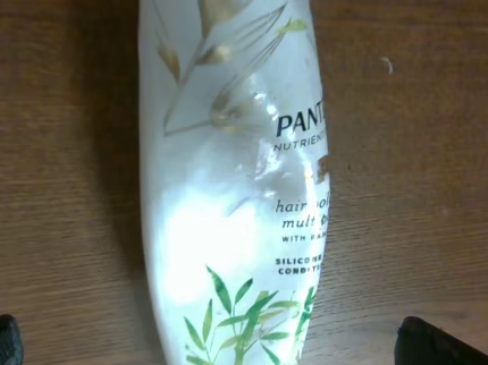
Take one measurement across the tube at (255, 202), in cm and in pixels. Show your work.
Actual size ≈ 5.8 cm
Endpoints: (142, 204), (328, 202)
Size in pixels = sqrt((328 - 142)^2 + (204 - 202)^2) = 186 px
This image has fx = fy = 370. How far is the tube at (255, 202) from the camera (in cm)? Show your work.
Distance = focal length * actual size / size in pixels = 370 * 5.8 / 186 = 11.5 cm
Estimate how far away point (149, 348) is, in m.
0.173
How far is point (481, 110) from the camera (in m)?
0.176
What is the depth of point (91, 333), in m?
0.161
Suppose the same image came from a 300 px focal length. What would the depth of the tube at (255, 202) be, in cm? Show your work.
Distance = focal length * actual size / size in pixels = 300 * 5.8 / 186 = 9.4 cm
